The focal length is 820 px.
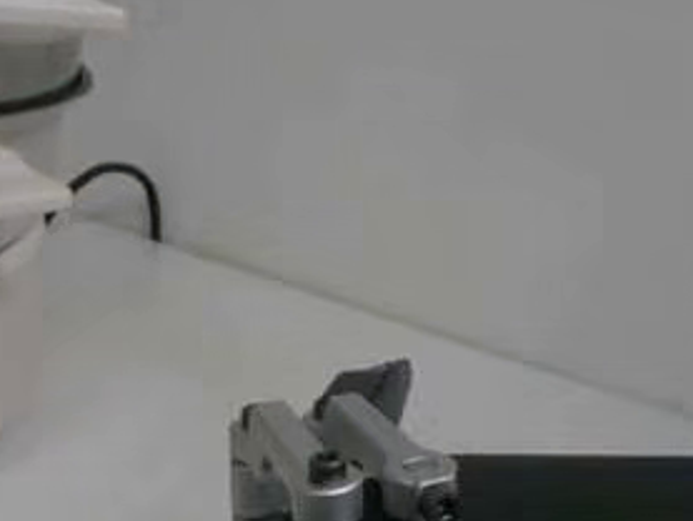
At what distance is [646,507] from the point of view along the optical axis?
147 mm

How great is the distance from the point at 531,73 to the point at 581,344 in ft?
0.57

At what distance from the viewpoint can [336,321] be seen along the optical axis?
551 millimetres

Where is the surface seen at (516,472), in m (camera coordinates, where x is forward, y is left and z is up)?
(0.164, -0.034, -0.042)

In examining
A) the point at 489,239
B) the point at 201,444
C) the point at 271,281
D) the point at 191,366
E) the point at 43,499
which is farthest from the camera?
the point at 271,281

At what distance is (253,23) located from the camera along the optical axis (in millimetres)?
567

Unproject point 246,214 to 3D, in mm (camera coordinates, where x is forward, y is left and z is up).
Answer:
(604, 67, 34)

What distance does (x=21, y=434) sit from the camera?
0.40 m

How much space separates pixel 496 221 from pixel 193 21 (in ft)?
0.83

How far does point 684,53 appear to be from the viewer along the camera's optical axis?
1.437 feet

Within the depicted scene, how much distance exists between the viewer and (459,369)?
0.51 meters

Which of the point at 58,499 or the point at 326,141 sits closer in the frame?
the point at 58,499

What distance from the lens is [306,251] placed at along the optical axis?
0.59 meters

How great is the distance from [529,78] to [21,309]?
296mm

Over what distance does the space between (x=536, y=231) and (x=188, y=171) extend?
0.26 metres

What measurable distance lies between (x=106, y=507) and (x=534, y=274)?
0.27 m

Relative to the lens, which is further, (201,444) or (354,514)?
(201,444)

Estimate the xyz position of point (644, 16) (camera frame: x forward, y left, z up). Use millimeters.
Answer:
(444, -171, 141)

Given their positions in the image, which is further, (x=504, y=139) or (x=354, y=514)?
(x=504, y=139)

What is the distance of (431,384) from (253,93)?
23.5cm

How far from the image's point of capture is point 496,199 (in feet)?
1.69

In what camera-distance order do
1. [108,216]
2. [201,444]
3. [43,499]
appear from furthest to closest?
[108,216]
[201,444]
[43,499]

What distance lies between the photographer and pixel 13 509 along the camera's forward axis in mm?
354
